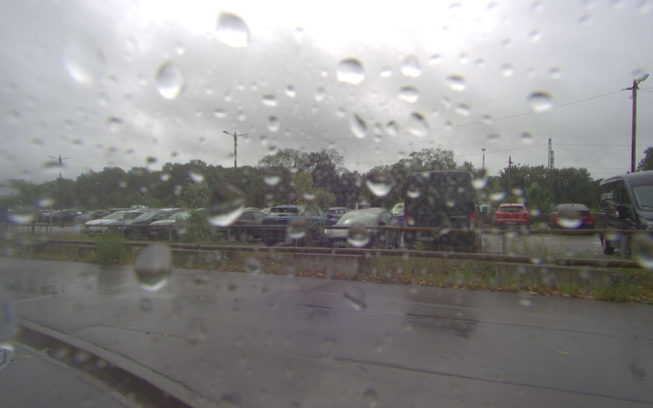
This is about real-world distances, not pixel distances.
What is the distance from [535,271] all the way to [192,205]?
36.1ft

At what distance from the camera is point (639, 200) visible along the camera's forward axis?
8.88 metres

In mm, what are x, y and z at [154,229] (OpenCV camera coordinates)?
(-7322, 1046, 15158)

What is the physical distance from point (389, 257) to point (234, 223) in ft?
27.2

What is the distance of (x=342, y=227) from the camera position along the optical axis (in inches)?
421

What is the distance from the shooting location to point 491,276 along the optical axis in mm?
6444

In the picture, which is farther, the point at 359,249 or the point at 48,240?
the point at 48,240

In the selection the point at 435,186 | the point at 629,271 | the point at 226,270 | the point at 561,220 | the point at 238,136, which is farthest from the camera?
the point at 238,136

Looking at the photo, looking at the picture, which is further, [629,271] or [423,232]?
[423,232]

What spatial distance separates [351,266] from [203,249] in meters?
4.36

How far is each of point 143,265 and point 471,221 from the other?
8720 millimetres

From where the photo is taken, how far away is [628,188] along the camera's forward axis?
30.6 ft

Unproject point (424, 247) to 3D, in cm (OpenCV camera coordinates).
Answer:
(196, 84, 713)

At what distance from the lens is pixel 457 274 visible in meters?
6.56

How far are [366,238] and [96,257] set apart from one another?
8.00 metres

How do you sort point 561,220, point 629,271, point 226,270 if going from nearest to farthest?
point 629,271
point 226,270
point 561,220

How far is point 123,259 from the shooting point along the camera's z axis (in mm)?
10098

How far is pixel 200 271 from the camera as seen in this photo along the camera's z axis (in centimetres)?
830

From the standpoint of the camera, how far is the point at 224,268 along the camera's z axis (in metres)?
8.39

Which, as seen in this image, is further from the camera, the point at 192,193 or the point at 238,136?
the point at 238,136

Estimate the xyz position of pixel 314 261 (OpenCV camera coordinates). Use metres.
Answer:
(-0.26, 1.18, 7.64)

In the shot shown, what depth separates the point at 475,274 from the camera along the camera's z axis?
6082 millimetres

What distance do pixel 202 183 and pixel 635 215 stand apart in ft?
42.4
